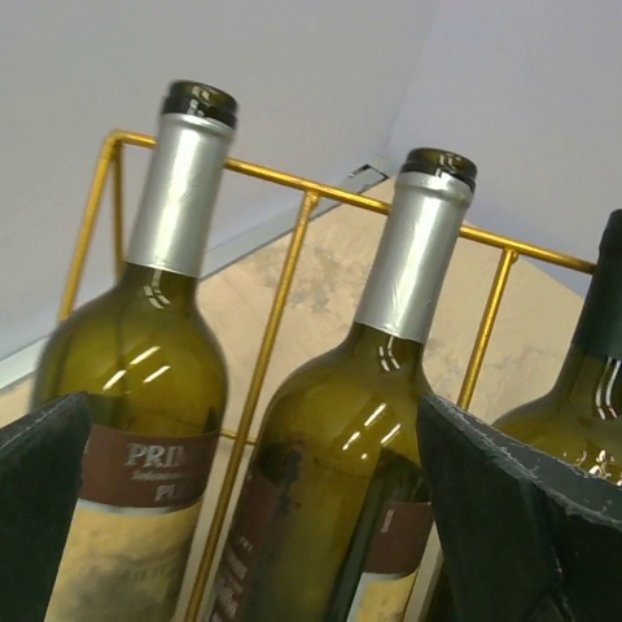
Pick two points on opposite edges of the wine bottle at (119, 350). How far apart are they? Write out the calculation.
Actual size ~ 6.4 cm
Endpoints: (45, 348), (224, 354)
Apparent size = sqrt((224 - 45)**2 + (354 - 348)**2) = 179 px
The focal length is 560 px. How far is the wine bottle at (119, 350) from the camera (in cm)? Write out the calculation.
Distance from the camera = focal length * actual size / apparent size = 560 * 6.4 / 179 = 20.0 cm
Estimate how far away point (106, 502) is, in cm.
18.3
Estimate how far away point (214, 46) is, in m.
0.38
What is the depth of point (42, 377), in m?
0.20
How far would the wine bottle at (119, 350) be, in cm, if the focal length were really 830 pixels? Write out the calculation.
Distance from the camera = focal length * actual size / apparent size = 830 * 6.4 / 179 = 29.7 cm
